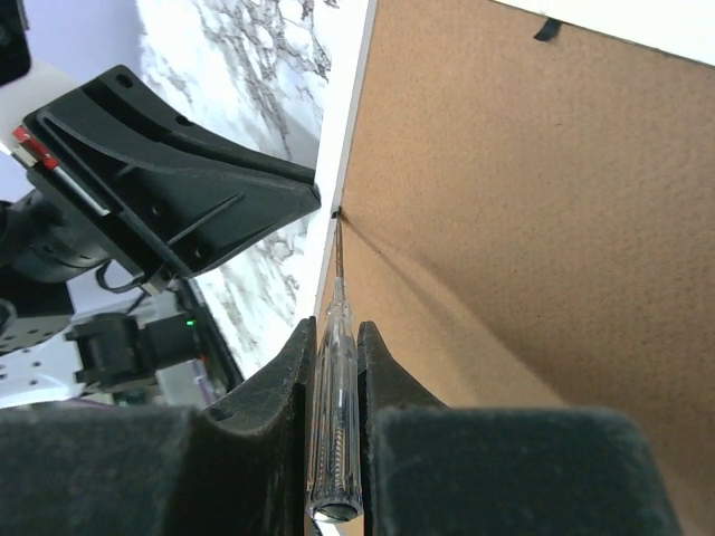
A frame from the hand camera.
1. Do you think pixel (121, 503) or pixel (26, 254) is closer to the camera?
pixel (121, 503)
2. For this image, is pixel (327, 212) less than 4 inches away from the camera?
no
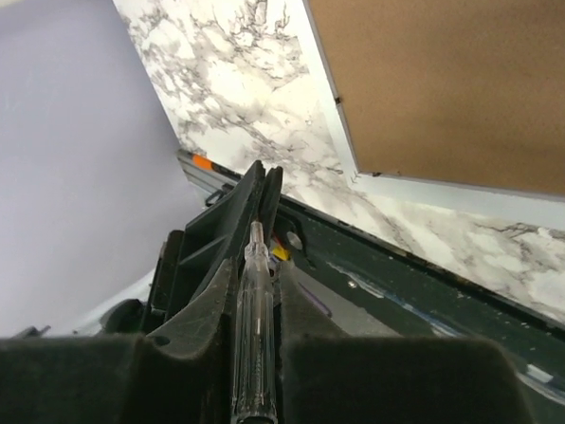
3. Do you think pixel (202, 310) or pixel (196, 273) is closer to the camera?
pixel (202, 310)
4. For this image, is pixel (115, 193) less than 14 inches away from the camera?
no
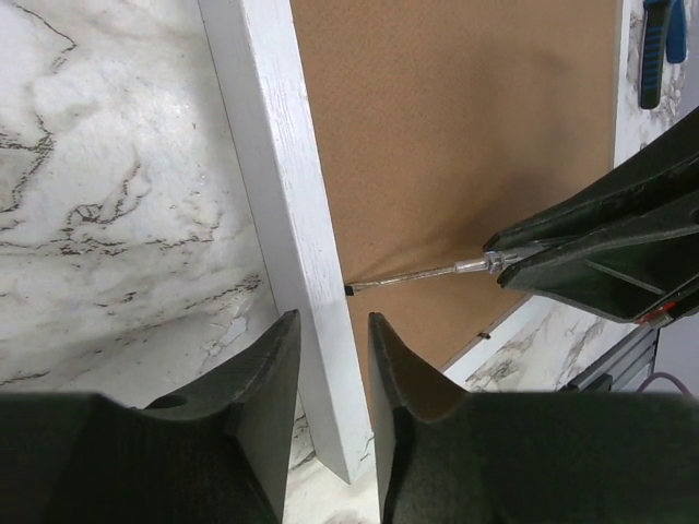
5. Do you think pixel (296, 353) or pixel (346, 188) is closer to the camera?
pixel (296, 353)
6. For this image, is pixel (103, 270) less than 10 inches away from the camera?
yes
